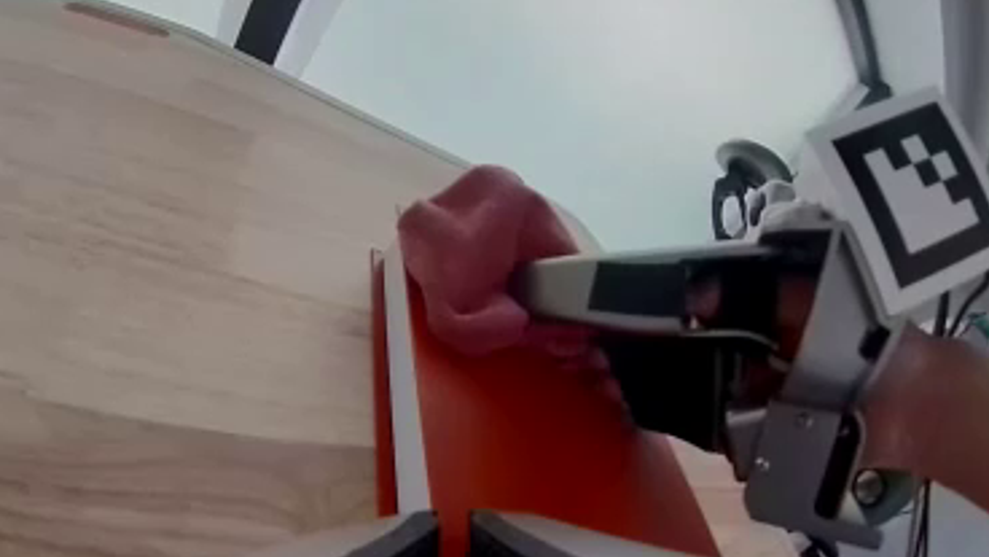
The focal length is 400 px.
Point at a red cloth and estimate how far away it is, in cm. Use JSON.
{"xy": [468, 235], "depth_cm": 16.9}
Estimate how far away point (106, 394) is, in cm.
10.7
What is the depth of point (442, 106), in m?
0.868
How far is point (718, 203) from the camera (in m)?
0.586
